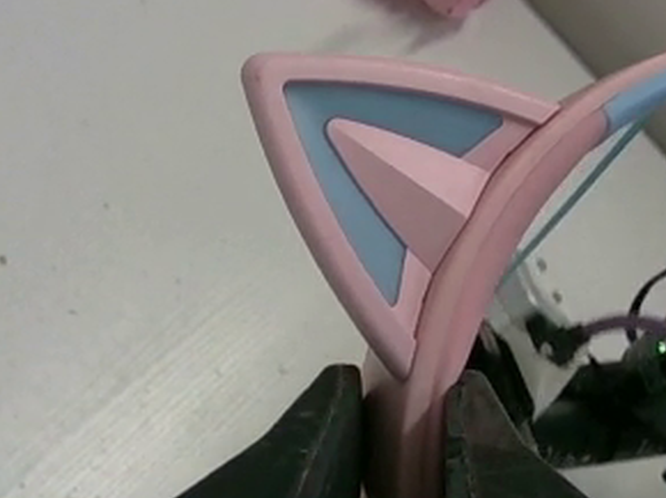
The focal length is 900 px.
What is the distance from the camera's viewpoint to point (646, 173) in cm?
82.3

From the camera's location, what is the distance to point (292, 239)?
61.1 cm

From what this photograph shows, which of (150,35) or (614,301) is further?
(614,301)

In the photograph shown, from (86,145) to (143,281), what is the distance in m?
0.093

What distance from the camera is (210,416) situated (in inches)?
20.98

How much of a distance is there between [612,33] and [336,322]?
46.6cm

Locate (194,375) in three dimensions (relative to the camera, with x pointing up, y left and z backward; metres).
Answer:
(-0.074, 0.081, -0.540)

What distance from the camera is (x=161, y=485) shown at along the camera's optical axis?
0.504m

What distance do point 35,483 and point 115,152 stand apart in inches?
8.24

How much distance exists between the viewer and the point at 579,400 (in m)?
0.445

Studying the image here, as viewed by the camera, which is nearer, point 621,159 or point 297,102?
point 297,102

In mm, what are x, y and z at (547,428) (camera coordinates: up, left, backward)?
(-86, -104, -428)

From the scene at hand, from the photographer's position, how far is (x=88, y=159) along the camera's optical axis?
0.571m

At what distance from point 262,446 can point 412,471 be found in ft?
0.104

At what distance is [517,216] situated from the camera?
141 mm

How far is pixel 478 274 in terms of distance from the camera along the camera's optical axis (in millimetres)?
136

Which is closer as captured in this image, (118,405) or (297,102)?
(297,102)

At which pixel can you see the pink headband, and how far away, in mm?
[488,216], 139 mm
